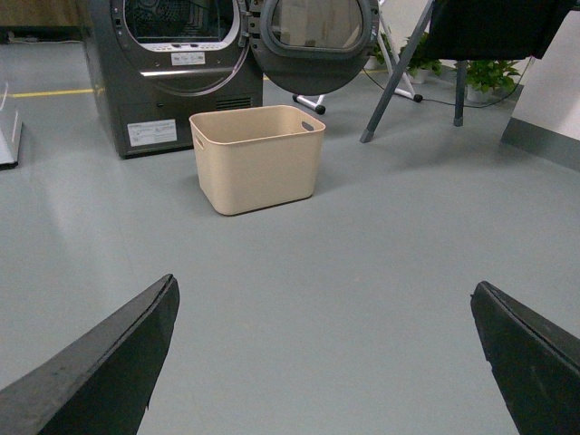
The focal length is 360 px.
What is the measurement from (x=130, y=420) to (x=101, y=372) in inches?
0.80

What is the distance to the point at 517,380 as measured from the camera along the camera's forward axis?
0.082 meters

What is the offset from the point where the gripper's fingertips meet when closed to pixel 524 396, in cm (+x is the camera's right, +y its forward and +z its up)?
(4.2, -2.1, -2.1)

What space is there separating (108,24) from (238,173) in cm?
64.3

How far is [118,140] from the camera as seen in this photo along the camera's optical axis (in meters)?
1.293

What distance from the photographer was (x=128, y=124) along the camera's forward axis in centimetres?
127.9

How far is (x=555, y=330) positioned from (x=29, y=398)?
10.3 centimetres

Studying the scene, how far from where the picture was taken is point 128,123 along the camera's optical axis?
1.277 metres

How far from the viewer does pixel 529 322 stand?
0.264 ft

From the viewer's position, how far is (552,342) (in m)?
0.074

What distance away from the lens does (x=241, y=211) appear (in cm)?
110.6

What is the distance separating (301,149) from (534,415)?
41.29 inches

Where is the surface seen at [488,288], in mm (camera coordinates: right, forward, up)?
(53, 95, -17)

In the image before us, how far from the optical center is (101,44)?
1.138 meters

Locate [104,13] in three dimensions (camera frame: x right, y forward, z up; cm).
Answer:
(-56.9, 110.3, 64.5)

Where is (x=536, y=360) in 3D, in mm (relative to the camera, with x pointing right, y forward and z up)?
(53, 77, -30)

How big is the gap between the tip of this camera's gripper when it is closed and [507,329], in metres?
0.045

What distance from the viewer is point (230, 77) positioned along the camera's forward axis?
53.76 inches
